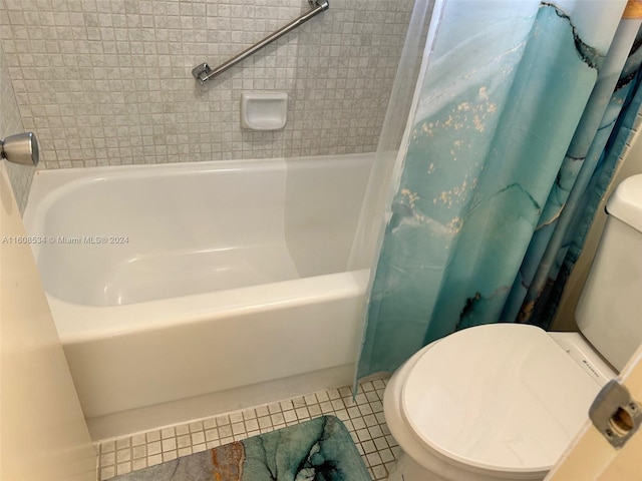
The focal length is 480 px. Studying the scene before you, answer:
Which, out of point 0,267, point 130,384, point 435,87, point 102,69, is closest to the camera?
point 0,267

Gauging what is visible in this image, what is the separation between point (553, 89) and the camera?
3.63 feet

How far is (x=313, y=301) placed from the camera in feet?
4.20

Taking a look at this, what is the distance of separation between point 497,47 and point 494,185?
14.6 inches

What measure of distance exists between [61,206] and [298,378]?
3.03ft

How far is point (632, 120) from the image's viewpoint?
3.81ft

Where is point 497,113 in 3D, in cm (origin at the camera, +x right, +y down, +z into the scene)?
(40, -29, 109)

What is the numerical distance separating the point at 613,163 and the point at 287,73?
106 centimetres

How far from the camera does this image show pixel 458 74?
3.31 feet

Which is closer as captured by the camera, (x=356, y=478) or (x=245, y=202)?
(x=356, y=478)

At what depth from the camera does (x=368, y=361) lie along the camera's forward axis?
4.88 feet

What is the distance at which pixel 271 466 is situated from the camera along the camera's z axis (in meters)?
1.34

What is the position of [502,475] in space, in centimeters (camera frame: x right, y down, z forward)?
(35, 46, 94)

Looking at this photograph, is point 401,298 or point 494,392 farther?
point 401,298

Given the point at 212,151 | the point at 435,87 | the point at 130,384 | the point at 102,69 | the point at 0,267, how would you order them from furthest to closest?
1. the point at 212,151
2. the point at 102,69
3. the point at 130,384
4. the point at 435,87
5. the point at 0,267

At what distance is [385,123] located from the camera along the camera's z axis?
3.74ft

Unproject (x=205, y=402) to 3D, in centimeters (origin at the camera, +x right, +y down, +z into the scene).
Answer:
(-34, 47, 141)

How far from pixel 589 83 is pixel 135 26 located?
1.25 meters

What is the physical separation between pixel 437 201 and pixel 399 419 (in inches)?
20.2

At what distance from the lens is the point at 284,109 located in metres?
1.76

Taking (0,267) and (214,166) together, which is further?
(214,166)

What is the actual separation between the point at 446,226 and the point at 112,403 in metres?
0.97

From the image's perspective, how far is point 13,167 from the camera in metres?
1.32
